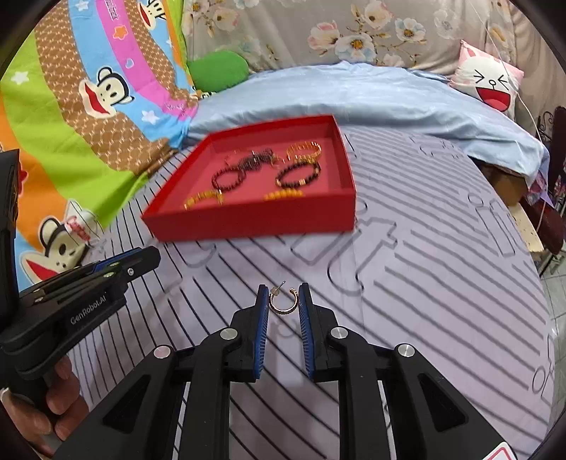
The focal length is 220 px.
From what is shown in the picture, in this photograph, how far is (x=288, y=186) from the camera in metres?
0.277

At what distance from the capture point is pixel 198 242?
243 mm

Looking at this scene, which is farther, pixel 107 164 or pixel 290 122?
pixel 107 164

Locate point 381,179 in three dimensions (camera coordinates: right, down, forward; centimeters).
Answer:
(12.7, -7.6, 26.1)

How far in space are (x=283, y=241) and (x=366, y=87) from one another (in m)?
0.634

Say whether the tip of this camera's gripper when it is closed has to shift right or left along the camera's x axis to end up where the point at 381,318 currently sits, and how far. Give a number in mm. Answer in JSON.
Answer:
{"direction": "right", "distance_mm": 74}

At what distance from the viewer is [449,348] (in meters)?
0.117

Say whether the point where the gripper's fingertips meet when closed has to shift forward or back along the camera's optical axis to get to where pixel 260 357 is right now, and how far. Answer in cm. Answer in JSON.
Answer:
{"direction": "back", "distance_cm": 5.6}

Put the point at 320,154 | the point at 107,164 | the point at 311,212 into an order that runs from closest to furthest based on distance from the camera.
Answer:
the point at 311,212, the point at 320,154, the point at 107,164

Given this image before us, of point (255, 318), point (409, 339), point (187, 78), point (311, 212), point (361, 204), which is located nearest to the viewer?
point (255, 318)

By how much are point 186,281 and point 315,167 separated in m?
0.222

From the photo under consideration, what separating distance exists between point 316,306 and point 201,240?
0.186 m

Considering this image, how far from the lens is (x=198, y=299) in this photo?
194 mm

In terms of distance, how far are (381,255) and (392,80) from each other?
2.860 feet

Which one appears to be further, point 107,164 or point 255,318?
point 107,164

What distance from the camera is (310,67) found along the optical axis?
0.892 m

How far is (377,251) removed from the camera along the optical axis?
193 mm

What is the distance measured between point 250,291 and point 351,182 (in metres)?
0.135

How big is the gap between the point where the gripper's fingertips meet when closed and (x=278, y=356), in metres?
0.057

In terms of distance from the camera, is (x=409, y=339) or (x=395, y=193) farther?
(x=395, y=193)

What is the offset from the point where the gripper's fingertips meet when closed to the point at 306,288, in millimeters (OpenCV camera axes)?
(10, -10, -15)

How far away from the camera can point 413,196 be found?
0.231 m

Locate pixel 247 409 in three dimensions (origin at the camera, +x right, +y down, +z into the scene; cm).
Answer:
(-2.7, 12.5, 12.3)

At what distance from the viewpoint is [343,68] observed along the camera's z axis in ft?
2.748

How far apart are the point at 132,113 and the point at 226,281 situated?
58.3 centimetres

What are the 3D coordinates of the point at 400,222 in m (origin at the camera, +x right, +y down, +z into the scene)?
(0.123, -0.017, 0.209)

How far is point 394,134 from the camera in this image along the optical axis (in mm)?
353
